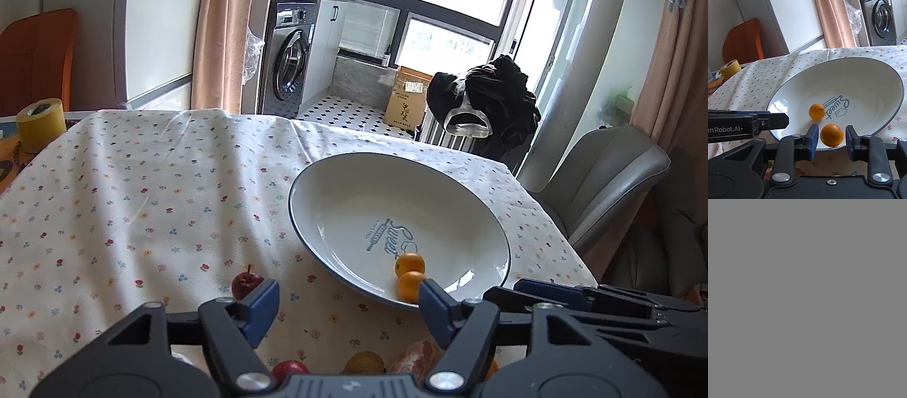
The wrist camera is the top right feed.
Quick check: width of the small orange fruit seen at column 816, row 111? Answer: 2.5 centimetres
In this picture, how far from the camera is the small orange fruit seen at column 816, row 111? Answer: 24.4 centimetres
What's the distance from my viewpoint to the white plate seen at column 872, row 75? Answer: 27.6 centimetres
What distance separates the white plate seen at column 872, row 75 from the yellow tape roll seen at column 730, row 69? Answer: 50.3 centimetres
